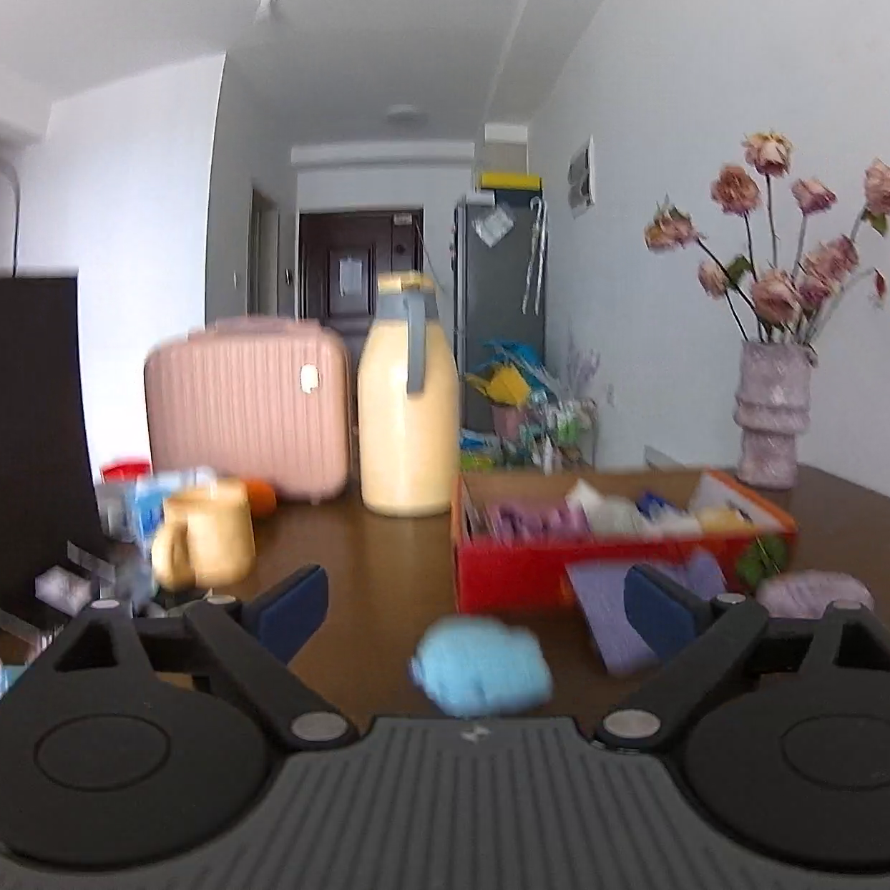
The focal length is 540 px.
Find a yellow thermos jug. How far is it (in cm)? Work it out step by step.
Location: (407, 408)
Edge pixels: (356, 396), (459, 392)
Apparent span = sqrt((459 - 356)**2 + (396 - 392)**2) = 103 px
True span ~ 13.7 cm
Distance from the camera = focal length * true span / apparent span = 540 * 13.7 / 103 = 71.8 cm
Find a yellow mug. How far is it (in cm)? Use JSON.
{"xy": [203, 539], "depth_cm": 47.2}
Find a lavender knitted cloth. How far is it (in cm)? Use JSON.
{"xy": [607, 608], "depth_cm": 38.3}
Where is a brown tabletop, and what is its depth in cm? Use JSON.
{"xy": [366, 569], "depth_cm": 53.7}
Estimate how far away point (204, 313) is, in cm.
261.6
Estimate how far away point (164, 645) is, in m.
0.080
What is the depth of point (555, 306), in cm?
310.0
